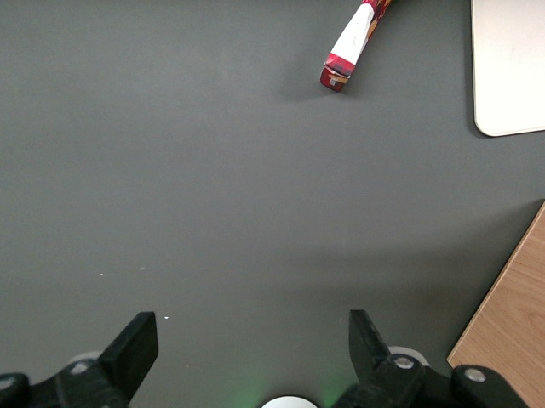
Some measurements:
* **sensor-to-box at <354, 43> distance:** 45.1 centimeters
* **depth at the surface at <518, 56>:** 53.9 centimeters
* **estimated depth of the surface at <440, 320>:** 62.1 centimeters
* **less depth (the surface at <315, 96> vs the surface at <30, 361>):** the surface at <315, 96>
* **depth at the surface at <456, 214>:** 58.6 centimeters
